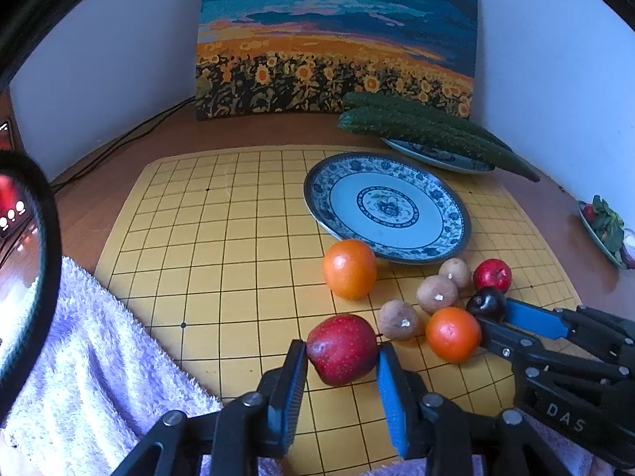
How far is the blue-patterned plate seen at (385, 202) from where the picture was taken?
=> 23.1 cm.
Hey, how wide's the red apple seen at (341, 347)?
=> 3.0 cm.
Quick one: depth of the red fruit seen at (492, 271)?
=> 17.3 cm.
